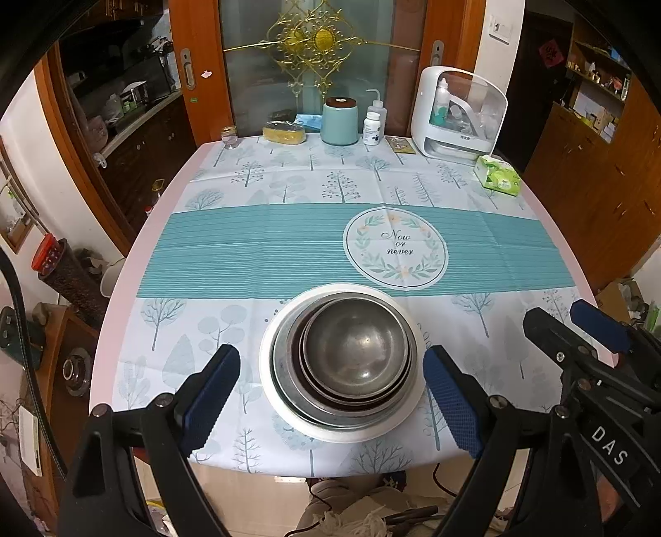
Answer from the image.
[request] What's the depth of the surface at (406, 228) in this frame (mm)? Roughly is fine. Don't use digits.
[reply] four hundred eighty-five millimetres
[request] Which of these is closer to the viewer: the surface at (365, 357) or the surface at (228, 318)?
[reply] the surface at (365, 357)
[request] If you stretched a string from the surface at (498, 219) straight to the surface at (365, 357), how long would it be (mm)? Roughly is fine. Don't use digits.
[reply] five hundred eighteen millimetres
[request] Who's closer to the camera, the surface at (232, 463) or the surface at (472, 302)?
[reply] the surface at (232, 463)
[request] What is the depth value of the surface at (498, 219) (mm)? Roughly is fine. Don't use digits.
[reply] five hundred twenty-one millimetres
